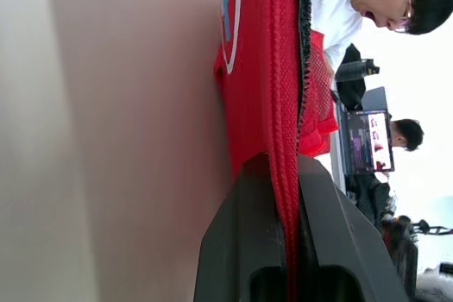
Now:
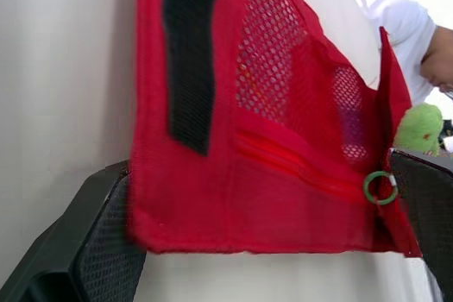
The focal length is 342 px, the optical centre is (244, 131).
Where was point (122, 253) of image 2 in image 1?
on the gripper
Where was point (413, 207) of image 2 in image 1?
on the gripper
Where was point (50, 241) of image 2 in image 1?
on the gripper
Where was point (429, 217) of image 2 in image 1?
on the gripper
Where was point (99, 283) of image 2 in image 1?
on the gripper
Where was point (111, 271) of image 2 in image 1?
on the gripper
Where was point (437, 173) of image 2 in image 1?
on the gripper
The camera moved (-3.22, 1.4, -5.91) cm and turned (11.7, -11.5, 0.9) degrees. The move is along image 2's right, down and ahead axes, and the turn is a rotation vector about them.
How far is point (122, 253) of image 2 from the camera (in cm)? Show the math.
Same point in image 1: it moves with the camera, so can't triangulate
Depth ≈ 7.2 cm
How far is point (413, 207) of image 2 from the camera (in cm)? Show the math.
Same point in image 1: it moves with the camera, so can't triangulate
Depth ≈ 9.1 cm
